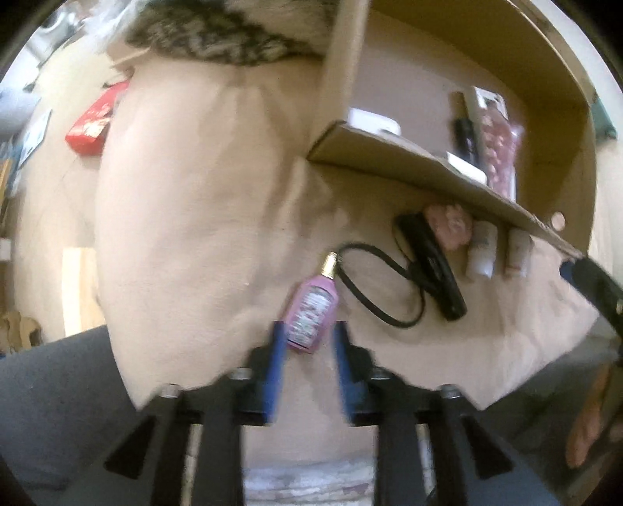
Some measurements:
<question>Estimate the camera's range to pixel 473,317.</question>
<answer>about 0.171 m</answer>
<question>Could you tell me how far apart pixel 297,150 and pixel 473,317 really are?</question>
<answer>about 0.196 m</answer>
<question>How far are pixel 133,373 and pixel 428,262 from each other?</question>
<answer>about 0.225 m</answer>
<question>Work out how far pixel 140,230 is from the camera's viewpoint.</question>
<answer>about 0.130 m</answer>
